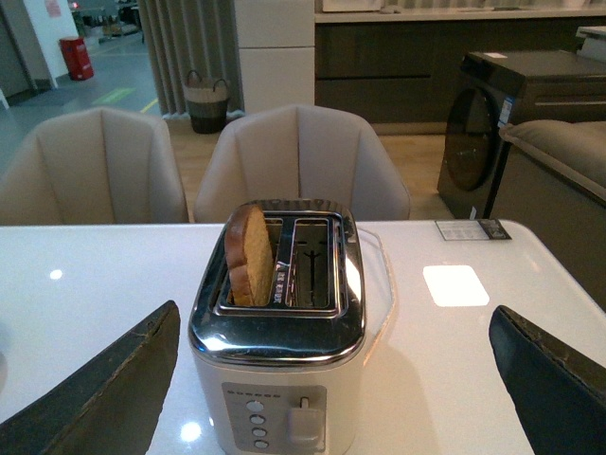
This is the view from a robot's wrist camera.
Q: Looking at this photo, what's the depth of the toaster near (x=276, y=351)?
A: around 28.2cm
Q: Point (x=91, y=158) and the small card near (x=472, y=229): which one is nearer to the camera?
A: the small card near (x=472, y=229)
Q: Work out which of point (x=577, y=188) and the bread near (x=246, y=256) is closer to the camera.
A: the bread near (x=246, y=256)
